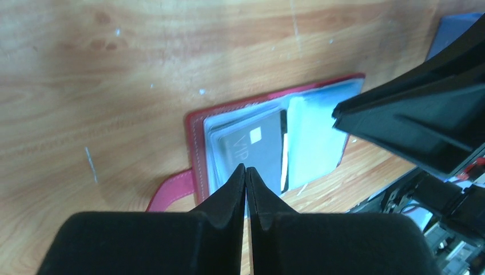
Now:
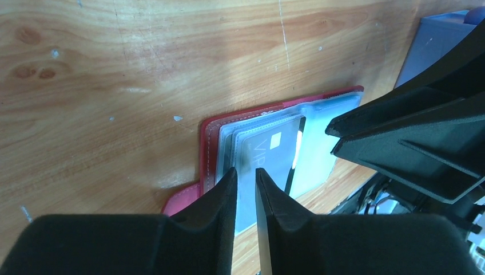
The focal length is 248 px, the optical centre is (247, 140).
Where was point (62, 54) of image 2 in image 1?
[122, 33]
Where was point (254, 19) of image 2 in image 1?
[268, 12]
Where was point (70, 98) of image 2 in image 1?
[124, 66]
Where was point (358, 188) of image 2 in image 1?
[380, 191]
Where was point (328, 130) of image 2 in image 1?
[334, 114]
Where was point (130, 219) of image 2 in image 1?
on the gripper
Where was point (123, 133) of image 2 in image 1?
[160, 99]
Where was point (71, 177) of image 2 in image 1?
[120, 130]
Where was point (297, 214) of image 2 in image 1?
on the gripper
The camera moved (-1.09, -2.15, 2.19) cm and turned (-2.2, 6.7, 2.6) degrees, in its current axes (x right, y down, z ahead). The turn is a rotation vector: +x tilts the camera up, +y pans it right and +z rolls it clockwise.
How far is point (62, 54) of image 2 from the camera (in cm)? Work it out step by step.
Match in image 1: (122, 33)
Lens distortion: small
Corrected for the turn = (122, 33) rotated by (2.2, -6.7, -2.6) degrees = (75, 20)
Disparity in y = 20 − 54 = -34 px
Pixels from centre = 20 − 140 = -120 px
Depth = (focal length × move down − pixels from centre × move ahead) ÷ disparity = (248 × (-2.15) − (-120) × 2.19) ÷ (-34) = (-533.2 − (-262.8)) ÷ (-34) = -270.4 ÷ (-34) = 8.0 cm
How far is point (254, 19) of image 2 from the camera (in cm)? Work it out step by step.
Match in image 1: (268, 12)
Lens distortion: small
Corrected for the turn = (268, 12) rotated by (2.2, -6.7, -2.6) degrees = (233, 0)
Disparity in x = 233 − 254 = -21 px
Pixels from centre = 233 − 247 = -14 px
Depth = (focal length × move right − pixels from centre × move ahead) ÷ disparity = (248 × (-1.09) − (-14) × 2.19) ÷ (-21) = (-270.32 − (-30.66)) ÷ (-21) = -239.66 ÷ (-21) = 11.4 cm
